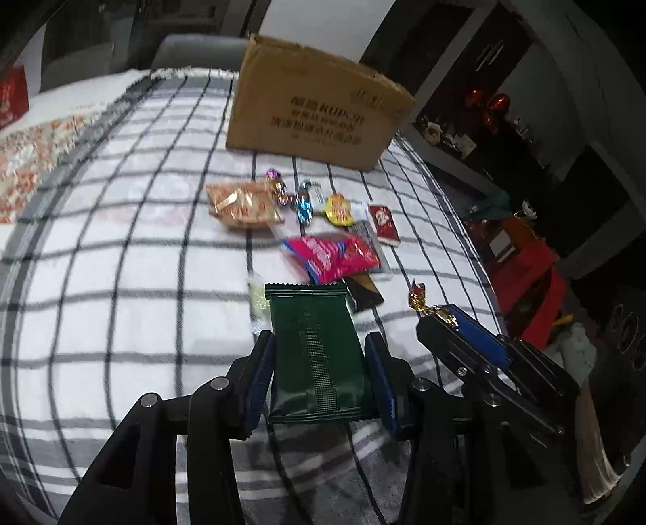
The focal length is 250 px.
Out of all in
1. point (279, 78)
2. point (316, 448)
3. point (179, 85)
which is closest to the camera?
point (316, 448)

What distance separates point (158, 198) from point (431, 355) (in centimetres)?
33.7

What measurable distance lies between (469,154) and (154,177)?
2881 millimetres

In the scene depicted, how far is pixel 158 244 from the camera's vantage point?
190mm

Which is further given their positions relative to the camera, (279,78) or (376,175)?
(376,175)

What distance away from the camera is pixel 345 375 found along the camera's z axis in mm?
111

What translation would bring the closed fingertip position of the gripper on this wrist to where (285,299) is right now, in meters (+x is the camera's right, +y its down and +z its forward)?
(-0.019, -0.020, 0.010)

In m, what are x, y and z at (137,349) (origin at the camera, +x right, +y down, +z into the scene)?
(-0.136, 0.055, 0.143)

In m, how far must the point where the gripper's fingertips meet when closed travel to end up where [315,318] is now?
0.011

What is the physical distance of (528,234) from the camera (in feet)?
1.628

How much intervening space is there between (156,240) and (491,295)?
0.477 metres

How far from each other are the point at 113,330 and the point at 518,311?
0.796 metres

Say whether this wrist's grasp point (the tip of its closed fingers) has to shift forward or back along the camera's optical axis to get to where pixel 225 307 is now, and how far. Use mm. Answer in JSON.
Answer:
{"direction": "forward", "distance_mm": 58}

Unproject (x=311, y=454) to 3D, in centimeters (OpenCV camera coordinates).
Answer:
(-0.6, 13.5, 15.1)

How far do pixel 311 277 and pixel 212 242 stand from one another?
0.097 metres

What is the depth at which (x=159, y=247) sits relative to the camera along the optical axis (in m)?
0.190

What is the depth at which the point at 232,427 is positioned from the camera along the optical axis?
0.062 metres

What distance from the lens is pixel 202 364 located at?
15.9 centimetres

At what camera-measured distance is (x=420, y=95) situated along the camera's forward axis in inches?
78.36

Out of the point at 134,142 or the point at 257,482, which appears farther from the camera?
the point at 134,142

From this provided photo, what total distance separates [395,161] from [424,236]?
0.685 ft

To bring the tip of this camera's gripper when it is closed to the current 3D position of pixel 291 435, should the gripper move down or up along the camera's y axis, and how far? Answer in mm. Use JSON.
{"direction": "down", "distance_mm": 84}

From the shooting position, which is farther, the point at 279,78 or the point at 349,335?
the point at 279,78

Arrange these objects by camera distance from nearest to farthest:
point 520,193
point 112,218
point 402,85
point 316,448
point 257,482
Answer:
point 257,482 → point 316,448 → point 112,218 → point 402,85 → point 520,193

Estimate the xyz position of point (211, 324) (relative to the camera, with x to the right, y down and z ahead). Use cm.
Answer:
(-8.4, 3.9, 17.7)

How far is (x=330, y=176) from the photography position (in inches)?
13.24

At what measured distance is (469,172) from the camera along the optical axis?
2260mm
